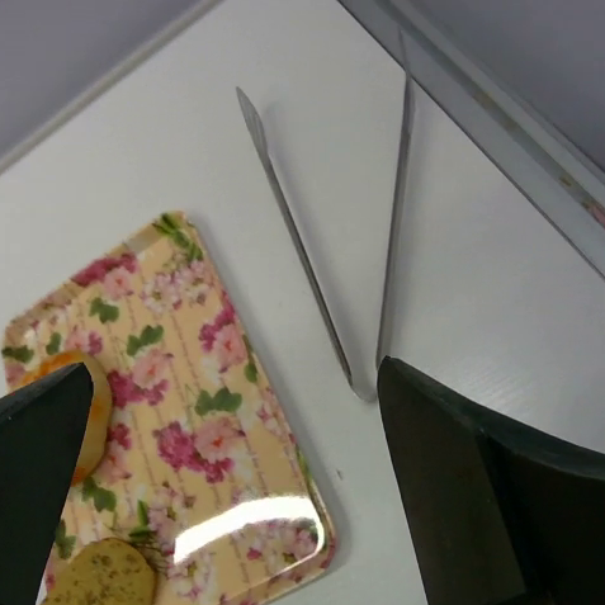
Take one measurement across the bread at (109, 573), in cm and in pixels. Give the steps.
Physical span ≈ 5.9 cm
Edge pixels: (58, 573), (154, 573)
Apparent span = 154 - 58 = 96 px
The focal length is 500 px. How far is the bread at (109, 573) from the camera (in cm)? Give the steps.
Distance = focal length × physical span / apparent span = 500 × 5.9 / 96 = 30.7 cm
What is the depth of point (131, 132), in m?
0.50
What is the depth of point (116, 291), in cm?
43.2
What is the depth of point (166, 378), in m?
0.38
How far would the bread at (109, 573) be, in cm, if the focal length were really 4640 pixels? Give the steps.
Distance = focal length × physical span / apparent span = 4640 × 5.9 / 96 = 285.2 cm
